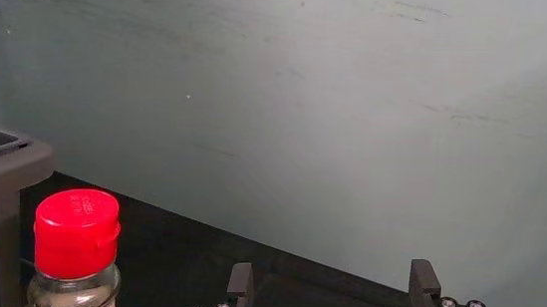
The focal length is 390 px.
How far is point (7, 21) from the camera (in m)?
0.783
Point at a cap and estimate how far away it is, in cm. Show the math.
Position in the image: (78, 227)
Endpoints: (77, 189), (77, 277)
Size in the image = 277 - 189 = 88 px
Actual size ≈ 3.4 cm
Depth = focal length × actual size / size in the image = 390 × 3.4 / 88 = 15.1 cm
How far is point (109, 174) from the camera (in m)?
0.828
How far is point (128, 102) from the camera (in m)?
0.768
